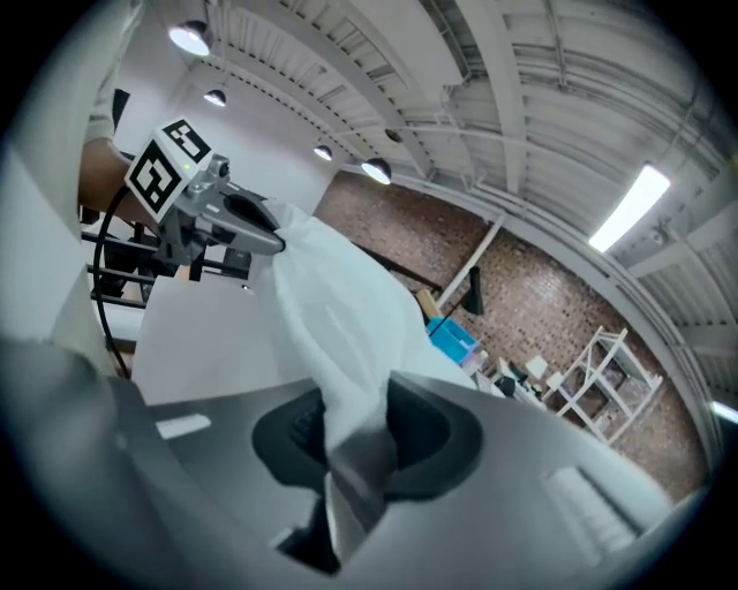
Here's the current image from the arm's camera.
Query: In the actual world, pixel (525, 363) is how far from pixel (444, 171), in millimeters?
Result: 3735 mm
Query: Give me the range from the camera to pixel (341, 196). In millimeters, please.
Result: 5235 mm
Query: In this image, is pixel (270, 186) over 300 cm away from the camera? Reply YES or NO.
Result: YES
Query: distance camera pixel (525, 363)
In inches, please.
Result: 72.2 in
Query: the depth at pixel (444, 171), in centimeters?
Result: 305.3 cm
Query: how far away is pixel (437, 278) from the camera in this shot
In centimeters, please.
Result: 292.3 cm
